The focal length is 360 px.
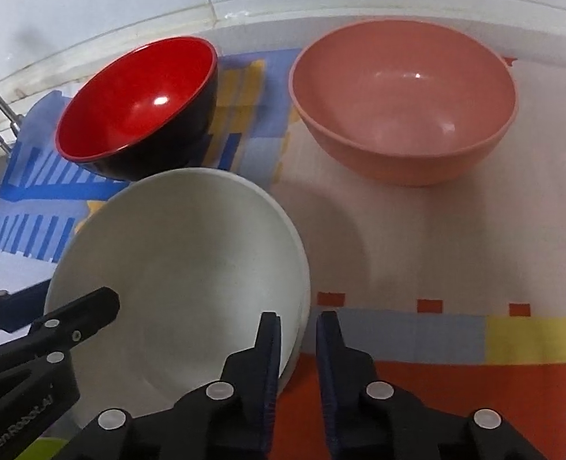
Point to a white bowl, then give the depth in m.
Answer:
(183, 268), 0.179 m

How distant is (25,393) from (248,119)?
22.0cm

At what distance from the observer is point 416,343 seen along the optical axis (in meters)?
0.151

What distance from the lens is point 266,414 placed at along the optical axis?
0.075 m

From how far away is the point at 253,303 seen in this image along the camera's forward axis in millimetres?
167

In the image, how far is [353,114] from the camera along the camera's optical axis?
0.699 feet

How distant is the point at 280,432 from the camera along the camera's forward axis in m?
0.144

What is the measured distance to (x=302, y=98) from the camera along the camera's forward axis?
0.184m

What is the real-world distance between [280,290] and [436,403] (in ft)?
0.289

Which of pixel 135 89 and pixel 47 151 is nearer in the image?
pixel 135 89

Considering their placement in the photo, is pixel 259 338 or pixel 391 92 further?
pixel 391 92

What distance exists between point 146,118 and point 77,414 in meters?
0.207

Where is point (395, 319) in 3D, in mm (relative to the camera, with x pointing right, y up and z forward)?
(53, -43, 160)

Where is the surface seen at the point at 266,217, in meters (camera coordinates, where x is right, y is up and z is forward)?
(-0.007, 0.005, 0.149)

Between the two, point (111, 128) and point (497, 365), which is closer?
point (497, 365)

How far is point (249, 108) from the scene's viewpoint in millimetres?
252

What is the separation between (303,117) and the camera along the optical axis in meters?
0.163

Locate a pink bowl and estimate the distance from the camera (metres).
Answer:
(405, 98), 0.209 metres

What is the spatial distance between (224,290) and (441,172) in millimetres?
119
